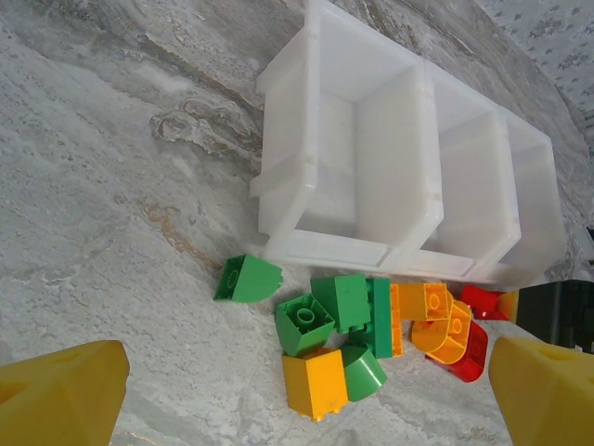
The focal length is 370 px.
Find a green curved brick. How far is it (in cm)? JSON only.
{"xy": [251, 279], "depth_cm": 23.5}
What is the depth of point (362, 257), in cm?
28.6
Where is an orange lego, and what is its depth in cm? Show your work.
Position in the image: (314, 376)
Edge pixels: (311, 353), (320, 420)
Apparent span = sqrt((320 - 311)^2 + (420 - 353)^2) = 68 px
Physical span ≈ 4.4 cm
Distance = focal length * physical span / apparent span = 370 * 4.4 / 68 = 23.9 cm
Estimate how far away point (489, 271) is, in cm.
36.9
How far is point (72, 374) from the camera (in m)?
0.074
